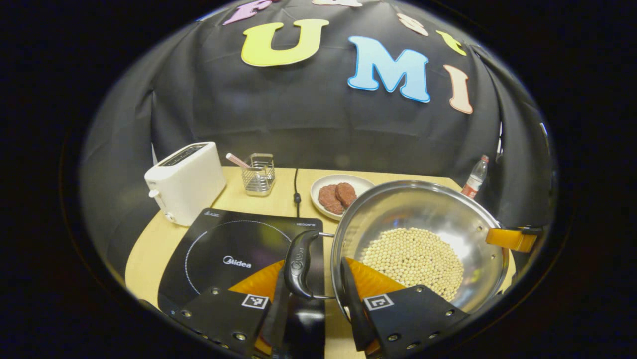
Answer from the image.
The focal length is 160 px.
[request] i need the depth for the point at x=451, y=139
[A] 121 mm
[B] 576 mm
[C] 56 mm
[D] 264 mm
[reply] B
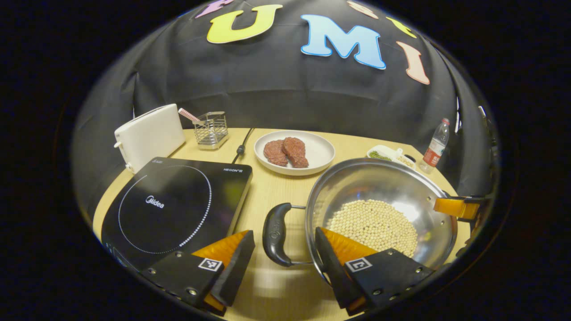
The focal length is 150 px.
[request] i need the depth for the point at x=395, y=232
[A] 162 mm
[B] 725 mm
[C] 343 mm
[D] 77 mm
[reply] A
